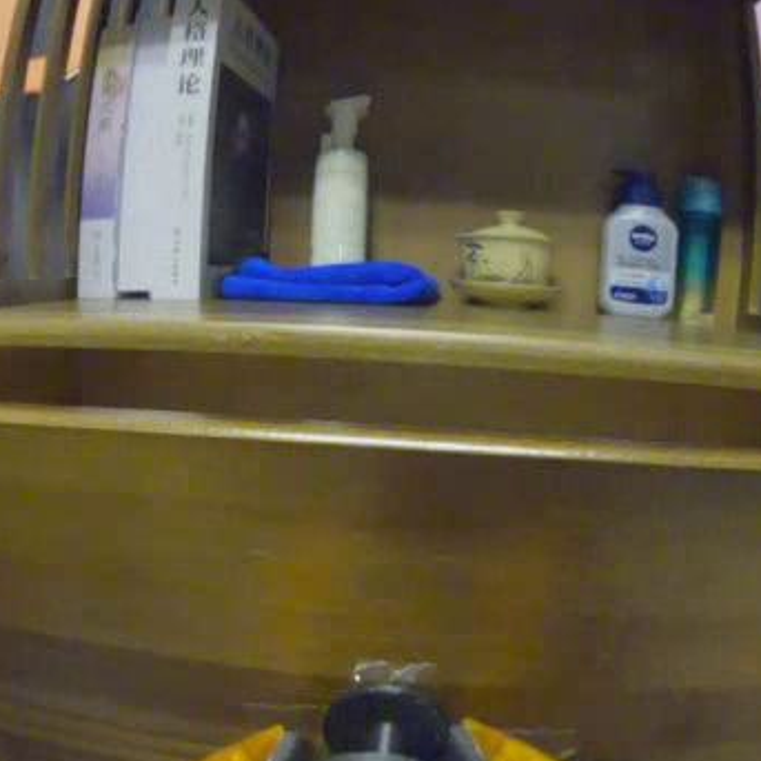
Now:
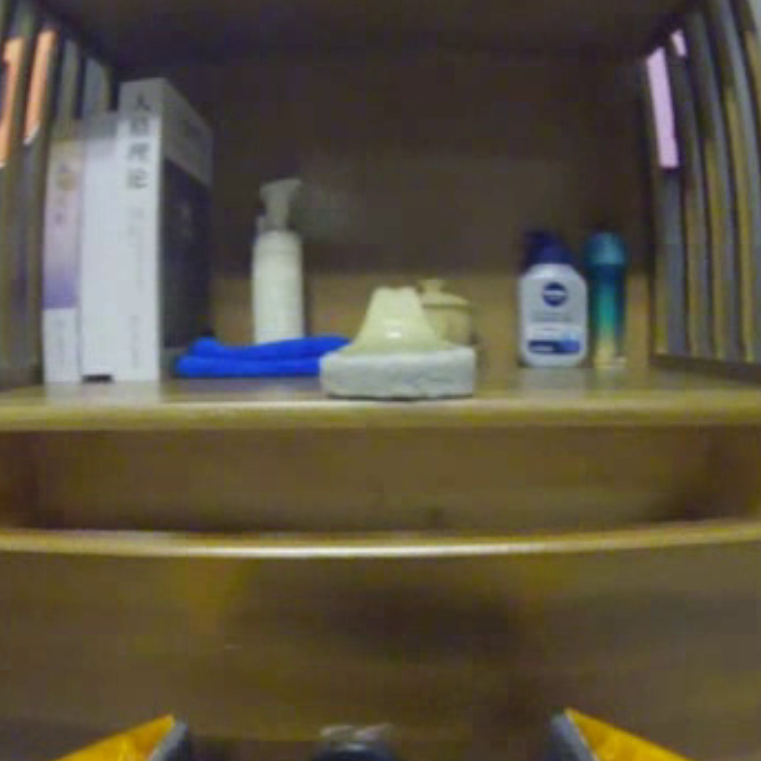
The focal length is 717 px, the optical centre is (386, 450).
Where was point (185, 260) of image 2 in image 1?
[238, 175]
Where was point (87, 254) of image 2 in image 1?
[130, 161]
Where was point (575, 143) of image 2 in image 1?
[674, 83]
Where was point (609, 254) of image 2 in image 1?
[704, 200]
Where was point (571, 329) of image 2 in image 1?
[658, 278]
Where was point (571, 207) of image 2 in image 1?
[664, 151]
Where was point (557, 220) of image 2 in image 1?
[649, 162]
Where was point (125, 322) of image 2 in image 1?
[167, 236]
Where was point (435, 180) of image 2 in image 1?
[521, 110]
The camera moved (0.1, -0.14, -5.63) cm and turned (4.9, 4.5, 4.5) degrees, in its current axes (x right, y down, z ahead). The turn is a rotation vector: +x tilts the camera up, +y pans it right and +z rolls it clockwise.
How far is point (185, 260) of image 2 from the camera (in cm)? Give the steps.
Match in image 1: (238, 175)
Lens distortion: too large to triangulate
Depth by eye: about 55.8 cm
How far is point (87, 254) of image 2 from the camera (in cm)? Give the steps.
Match in image 1: (130, 161)
Lens distortion: too large to triangulate
Depth by eye: about 49.2 cm
